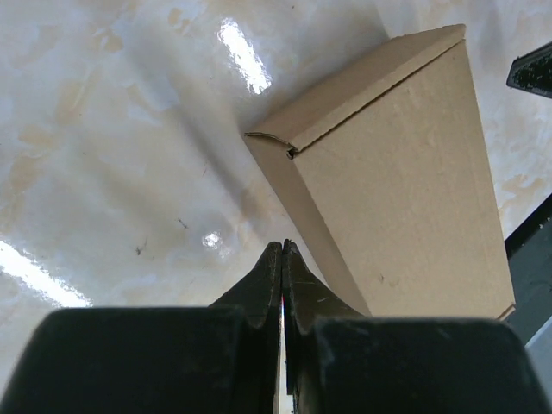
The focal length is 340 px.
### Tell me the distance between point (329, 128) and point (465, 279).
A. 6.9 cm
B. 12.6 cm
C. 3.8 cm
B.

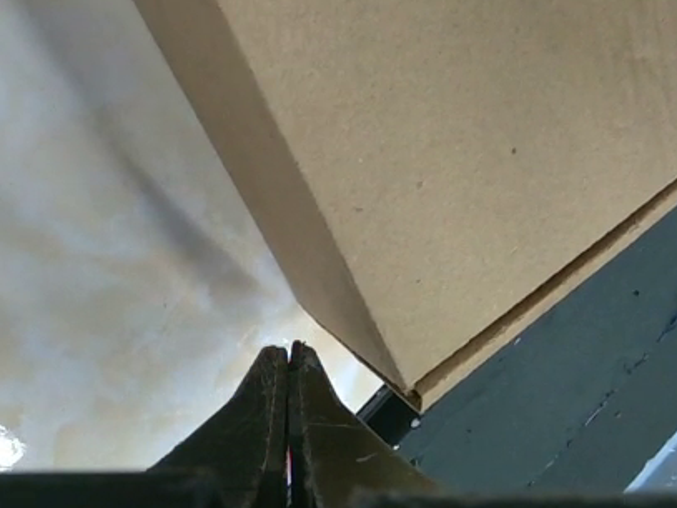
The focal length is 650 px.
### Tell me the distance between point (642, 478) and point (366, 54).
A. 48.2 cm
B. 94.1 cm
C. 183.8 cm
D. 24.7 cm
D.

